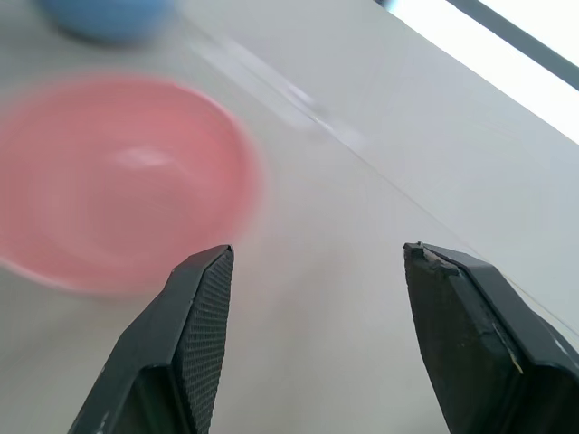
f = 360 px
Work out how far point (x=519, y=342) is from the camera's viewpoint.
57 millimetres

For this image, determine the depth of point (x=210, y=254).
86 millimetres

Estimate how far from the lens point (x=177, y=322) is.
63 millimetres

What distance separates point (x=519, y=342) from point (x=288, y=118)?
305 millimetres

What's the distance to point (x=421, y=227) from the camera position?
317 millimetres

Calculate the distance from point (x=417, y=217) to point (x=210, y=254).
275 millimetres

